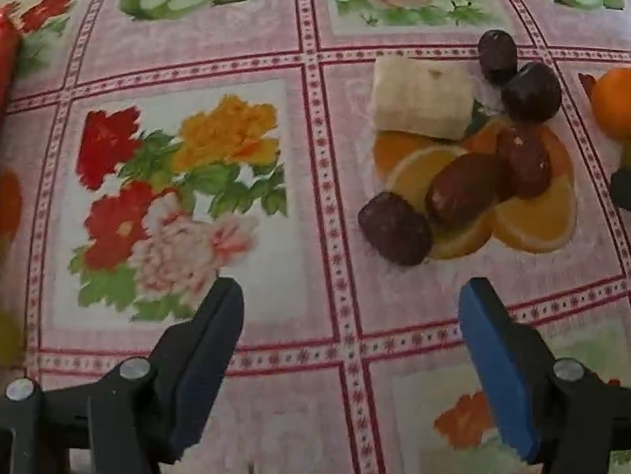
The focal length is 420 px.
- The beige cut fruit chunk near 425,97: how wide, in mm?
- Maybe 37 mm.
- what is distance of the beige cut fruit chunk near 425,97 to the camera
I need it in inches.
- About 5.8 in from the camera.
